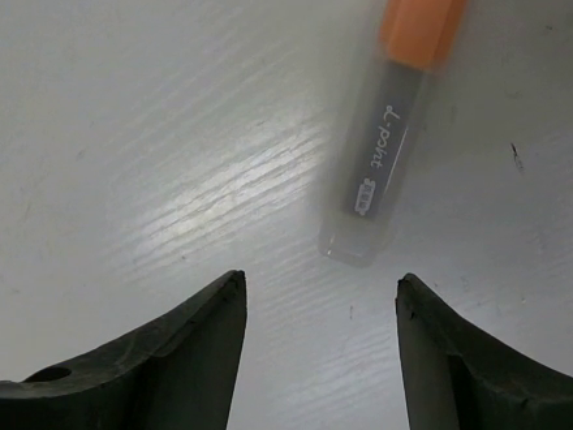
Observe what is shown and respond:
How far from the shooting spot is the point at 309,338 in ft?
0.690

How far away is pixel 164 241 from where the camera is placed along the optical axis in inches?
8.36

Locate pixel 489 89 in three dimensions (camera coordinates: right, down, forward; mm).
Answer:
(68, -42, 166)

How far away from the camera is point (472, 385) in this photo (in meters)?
0.069

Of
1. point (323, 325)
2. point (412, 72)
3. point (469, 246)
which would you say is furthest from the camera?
point (323, 325)

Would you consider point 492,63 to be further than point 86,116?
No

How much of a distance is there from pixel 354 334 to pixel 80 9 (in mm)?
159

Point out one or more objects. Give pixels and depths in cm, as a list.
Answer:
- marker (404, 94): 16.3 cm

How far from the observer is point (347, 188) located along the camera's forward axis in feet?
0.616

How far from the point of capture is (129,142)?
203 millimetres

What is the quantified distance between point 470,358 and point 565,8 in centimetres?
12.9

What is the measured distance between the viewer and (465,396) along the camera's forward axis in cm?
6.7

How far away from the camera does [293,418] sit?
8.84 inches

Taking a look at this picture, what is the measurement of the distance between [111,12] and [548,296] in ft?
0.625

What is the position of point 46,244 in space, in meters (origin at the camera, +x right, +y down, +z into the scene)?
(-0.101, 0.012, 0.226)

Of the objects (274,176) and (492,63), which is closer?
(492,63)

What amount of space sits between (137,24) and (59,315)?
0.131 metres

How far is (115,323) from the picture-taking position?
230mm
